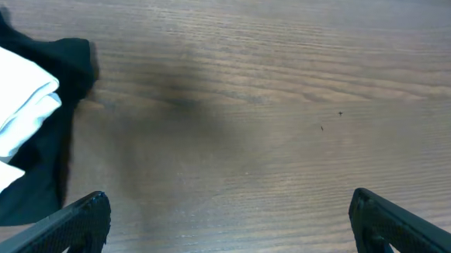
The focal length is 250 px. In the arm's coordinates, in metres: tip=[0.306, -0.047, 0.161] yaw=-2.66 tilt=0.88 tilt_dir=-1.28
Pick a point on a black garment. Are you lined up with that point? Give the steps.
Black garment: pixel (30, 199)
Spot straight below the gripper: (183, 213)
Error right in the picture: about -0.124 m
Error up in the picture: about 0.006 m
Picture right, in the arm's axes = (cos(yaw), sin(yaw)) = (cos(-2.66), sin(-2.66)) = (-0.886, -0.463)
Picture up, in the arm's axes = (-sin(yaw), cos(yaw)) = (0.463, -0.886)
Move = error right * picture right + error up * picture up = -0.124 * (-0.886, -0.463) + 0.006 * (0.463, -0.886) = (0.113, 0.052) m
Goal = tip + move = (0.306, -0.047) + (0.113, 0.052) = (0.419, 0.005) m
Distance to move = sqrt(0.113^2 + 0.052^2) = 0.124 m
Lined up (within 0.02 m)? 0.124 >= 0.02, so no
